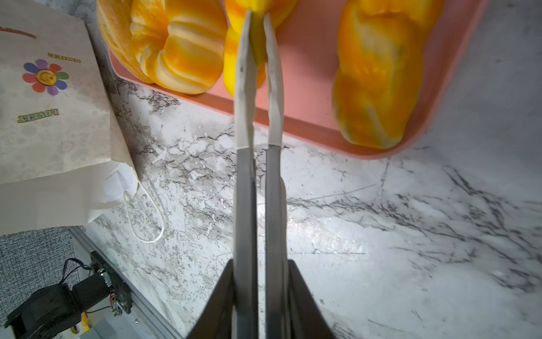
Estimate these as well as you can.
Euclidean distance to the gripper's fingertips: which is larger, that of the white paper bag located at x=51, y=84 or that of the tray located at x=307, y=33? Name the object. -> white paper bag
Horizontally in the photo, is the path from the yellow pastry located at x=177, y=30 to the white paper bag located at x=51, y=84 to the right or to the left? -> left
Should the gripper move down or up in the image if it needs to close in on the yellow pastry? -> up
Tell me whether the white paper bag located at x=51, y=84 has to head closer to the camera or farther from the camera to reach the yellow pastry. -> closer
